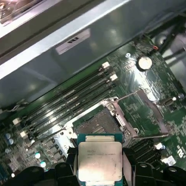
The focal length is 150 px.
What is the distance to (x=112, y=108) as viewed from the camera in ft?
0.731

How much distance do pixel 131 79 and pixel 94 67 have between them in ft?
0.193

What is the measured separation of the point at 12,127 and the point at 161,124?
0.222 meters

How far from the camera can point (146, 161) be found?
8.81 inches

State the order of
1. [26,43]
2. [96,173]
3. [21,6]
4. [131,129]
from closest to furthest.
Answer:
1. [26,43]
2. [96,173]
3. [131,129]
4. [21,6]

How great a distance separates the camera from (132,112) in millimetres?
230

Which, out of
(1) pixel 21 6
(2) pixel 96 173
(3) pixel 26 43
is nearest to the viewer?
(3) pixel 26 43

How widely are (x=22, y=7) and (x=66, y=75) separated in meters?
0.147

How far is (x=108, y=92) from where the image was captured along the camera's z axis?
230mm

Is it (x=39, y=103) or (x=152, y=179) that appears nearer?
(x=152, y=179)

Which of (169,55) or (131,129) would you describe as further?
(169,55)

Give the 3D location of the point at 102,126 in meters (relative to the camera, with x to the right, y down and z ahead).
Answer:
(0.015, 0.050, 0.225)

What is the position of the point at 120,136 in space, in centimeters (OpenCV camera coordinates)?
(2.8, 4.5, 15.7)

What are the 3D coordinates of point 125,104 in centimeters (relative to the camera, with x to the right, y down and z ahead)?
(4.8, 1.8, 23.0)

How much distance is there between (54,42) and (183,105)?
222 mm

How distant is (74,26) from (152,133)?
20.1 centimetres

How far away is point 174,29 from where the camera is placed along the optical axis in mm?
245

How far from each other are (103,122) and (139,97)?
0.065m

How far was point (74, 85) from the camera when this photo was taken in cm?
22.8

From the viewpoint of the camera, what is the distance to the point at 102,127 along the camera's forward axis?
225mm

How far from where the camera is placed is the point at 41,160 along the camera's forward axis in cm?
22.3

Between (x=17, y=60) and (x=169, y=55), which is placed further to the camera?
(x=169, y=55)

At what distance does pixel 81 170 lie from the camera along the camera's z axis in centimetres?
14.7
